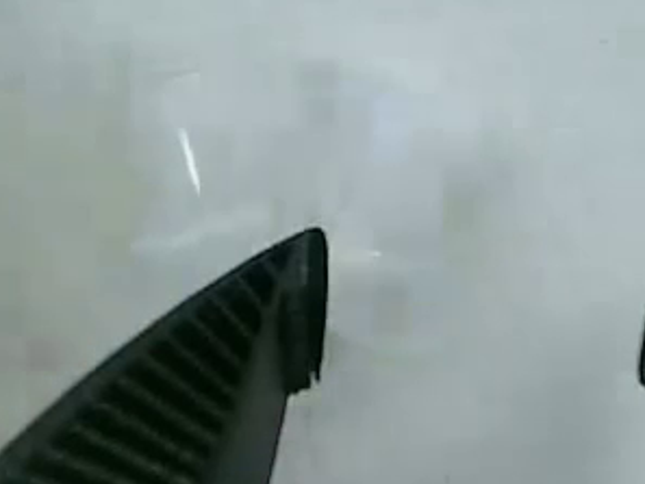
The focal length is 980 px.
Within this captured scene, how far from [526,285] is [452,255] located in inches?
0.54

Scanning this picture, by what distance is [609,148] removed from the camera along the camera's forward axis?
0.145m

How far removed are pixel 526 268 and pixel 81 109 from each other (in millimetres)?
75

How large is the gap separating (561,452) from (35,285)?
0.311 ft

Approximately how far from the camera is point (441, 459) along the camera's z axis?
178 mm

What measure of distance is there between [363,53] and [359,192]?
2.3 cm

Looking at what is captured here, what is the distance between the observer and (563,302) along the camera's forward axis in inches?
6.38

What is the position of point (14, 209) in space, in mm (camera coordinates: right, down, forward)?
(-50, -6, 164)

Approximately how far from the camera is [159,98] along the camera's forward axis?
15.0 centimetres

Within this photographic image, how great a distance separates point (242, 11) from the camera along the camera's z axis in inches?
5.62

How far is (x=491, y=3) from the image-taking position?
0.453 ft

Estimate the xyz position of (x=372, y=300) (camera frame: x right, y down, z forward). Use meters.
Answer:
(0.008, 0.010, 0.163)

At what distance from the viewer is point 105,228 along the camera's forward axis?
0.164 metres

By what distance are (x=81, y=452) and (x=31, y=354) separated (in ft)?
0.272

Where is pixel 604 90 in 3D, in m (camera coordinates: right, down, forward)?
(0.041, -0.022, 0.142)

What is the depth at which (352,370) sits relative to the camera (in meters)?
0.170

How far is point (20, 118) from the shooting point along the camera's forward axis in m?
0.156

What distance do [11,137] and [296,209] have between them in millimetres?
47
